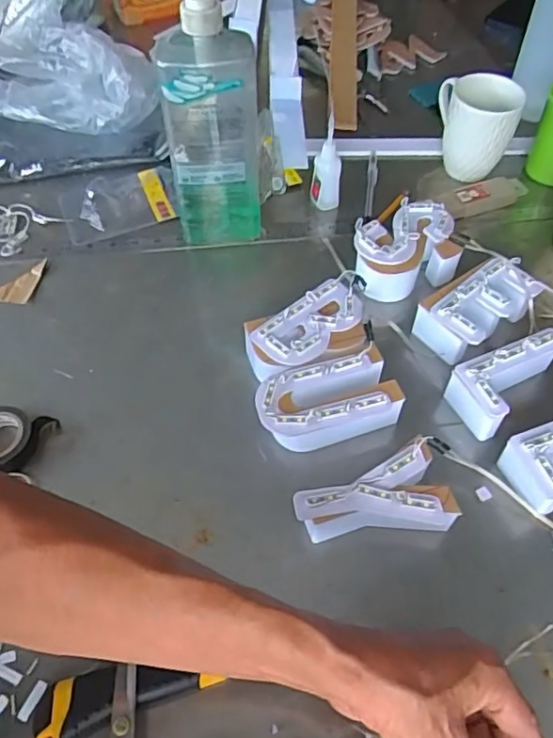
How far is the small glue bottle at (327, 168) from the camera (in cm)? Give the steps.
Opposite edges: (331, 114), (324, 211)
True size ≈ 11.2 cm
Apparent size = sqrt((331 - 324)^2 + (211 - 114)^2) = 97 px
Focal length ≈ 580 px
Depth = focal length * true size / apparent size = 580 * 11.2 / 97 = 67.0 cm
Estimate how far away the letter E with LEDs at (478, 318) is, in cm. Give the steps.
Opposite edges: (422, 343), (525, 272)
True size ≈ 12.4 cm
Apparent size = sqrt((525 - 422)^2 + (343 - 272)^2) = 125 px
Depth = focal length * true size / apparent size = 580 * 12.4 / 125 = 57.5 cm
